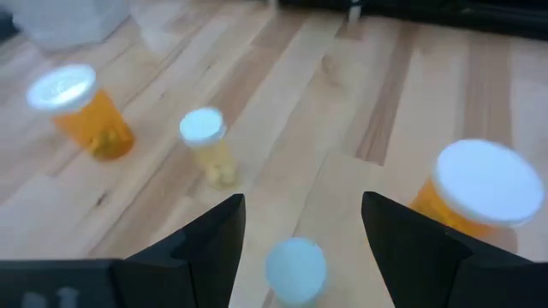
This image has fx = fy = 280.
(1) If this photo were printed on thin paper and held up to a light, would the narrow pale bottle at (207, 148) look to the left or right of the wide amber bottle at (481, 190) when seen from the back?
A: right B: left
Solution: A
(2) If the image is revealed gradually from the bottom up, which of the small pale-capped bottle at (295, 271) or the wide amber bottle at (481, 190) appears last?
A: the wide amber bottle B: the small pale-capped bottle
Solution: A
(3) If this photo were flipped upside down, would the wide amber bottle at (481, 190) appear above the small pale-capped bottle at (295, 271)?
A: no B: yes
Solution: A
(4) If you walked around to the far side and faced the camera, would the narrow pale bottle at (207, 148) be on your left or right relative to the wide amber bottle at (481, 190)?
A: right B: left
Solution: A
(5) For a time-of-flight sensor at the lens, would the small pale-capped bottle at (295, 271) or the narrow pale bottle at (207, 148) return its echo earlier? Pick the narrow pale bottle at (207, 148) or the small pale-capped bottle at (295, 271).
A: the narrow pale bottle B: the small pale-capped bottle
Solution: B
